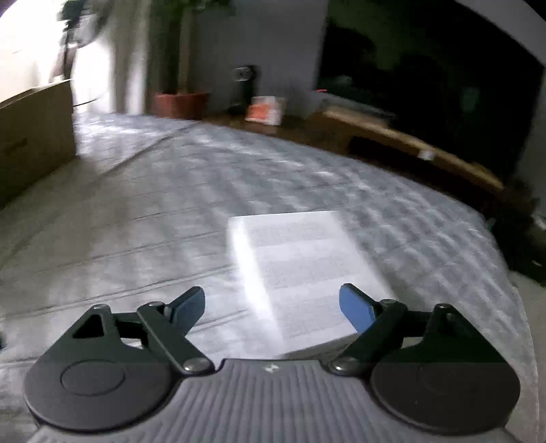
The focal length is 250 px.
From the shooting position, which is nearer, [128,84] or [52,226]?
[52,226]

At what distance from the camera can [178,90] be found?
111.1 cm

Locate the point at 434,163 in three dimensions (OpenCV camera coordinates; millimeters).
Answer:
(694, -295, 894)

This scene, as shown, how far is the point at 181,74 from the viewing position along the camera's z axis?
41.87 inches

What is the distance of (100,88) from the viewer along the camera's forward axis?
1.037 m

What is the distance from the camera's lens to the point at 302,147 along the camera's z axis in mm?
488

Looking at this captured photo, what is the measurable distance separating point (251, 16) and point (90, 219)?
1411 millimetres

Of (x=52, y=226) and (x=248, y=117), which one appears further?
(x=248, y=117)

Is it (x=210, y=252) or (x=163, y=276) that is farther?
(x=210, y=252)

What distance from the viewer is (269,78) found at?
1.245m

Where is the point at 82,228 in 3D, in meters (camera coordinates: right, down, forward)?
(-0.222, -0.004, 0.238)

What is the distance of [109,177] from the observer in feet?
1.074

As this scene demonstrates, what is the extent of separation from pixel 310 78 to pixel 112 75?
1102 mm

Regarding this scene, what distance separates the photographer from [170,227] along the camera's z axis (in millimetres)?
260

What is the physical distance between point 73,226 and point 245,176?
24.9 centimetres

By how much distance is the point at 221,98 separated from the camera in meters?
1.292

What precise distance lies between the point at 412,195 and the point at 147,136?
535mm

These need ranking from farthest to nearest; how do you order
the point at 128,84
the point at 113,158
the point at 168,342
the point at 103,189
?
the point at 128,84
the point at 113,158
the point at 103,189
the point at 168,342

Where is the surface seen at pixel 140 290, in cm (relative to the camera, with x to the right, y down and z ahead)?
(-11.3, 5.0, 19.4)

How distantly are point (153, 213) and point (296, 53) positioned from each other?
130.1 cm

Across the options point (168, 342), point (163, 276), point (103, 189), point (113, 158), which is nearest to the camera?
point (168, 342)

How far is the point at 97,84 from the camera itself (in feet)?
3.345

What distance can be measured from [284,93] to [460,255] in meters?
1.298
